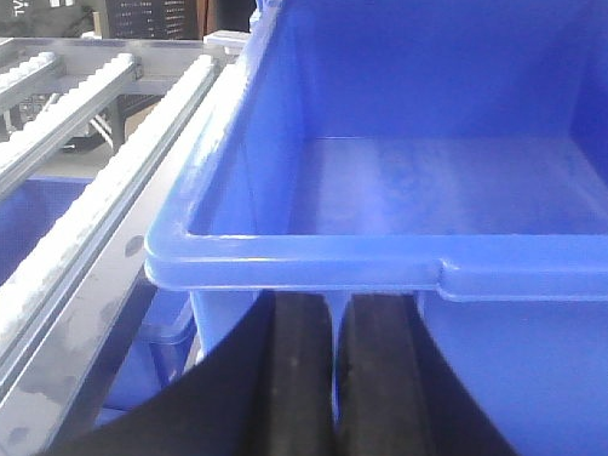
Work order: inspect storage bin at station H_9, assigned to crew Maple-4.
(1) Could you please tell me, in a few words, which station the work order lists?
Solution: Station H_9.
(2) Report the depth value at the surface at column 380, row 85. In millimeters, please. A rough figure will do. Just the number.
Solution: 647
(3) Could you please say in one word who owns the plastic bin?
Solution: Unknown.
(4) I need to know: is the point seen at column 457, row 268 over 400 millimeters from the camera?
Solution: no
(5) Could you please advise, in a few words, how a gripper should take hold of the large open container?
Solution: Grip it firmly by the rim.
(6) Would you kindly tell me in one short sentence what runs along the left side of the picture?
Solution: It is a metal frame with rails that look like roller tracks.
